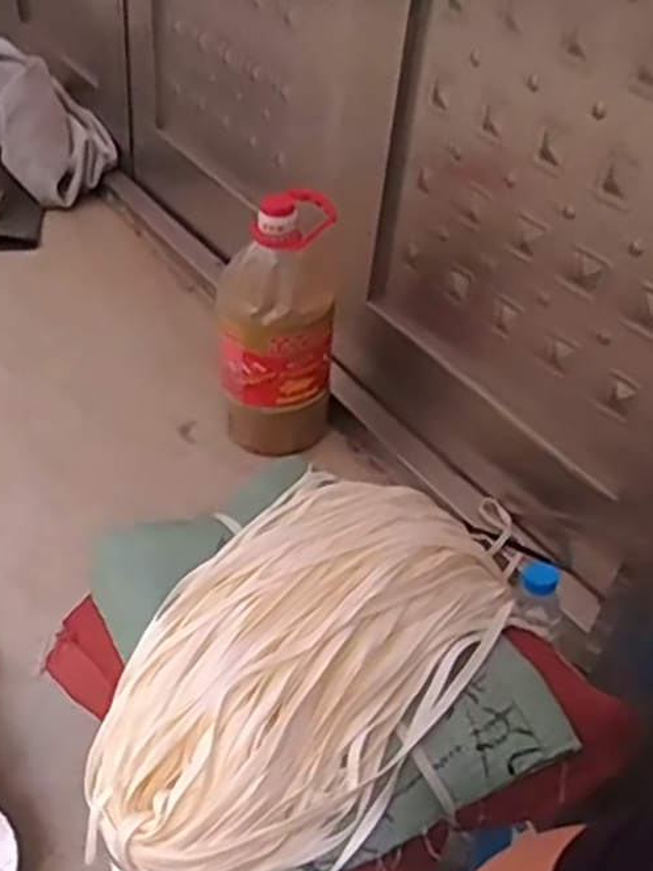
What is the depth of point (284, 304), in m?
1.212
